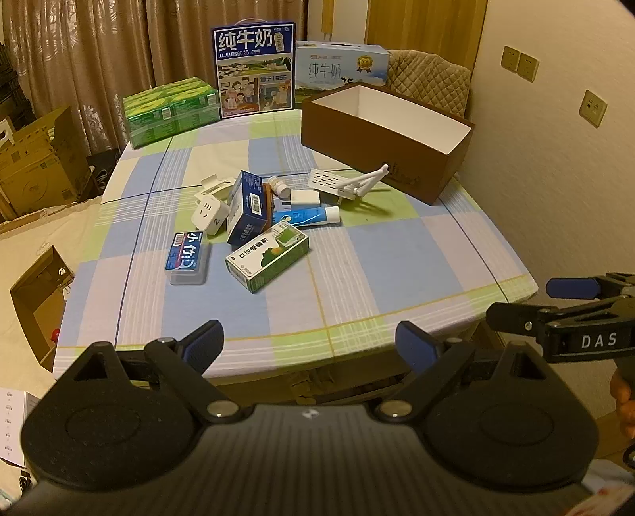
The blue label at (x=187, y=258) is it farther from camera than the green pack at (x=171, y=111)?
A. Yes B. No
B

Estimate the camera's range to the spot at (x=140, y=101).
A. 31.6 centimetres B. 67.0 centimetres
B

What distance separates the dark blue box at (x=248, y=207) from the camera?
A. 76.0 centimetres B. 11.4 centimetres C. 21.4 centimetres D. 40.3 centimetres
D

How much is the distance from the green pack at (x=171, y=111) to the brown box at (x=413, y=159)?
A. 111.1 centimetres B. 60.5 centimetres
B

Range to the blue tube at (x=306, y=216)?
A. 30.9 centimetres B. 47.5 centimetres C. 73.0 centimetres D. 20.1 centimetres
B

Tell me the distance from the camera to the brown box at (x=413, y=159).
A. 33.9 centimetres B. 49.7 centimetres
B

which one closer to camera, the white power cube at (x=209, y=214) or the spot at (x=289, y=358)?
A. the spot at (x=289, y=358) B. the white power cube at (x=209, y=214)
A

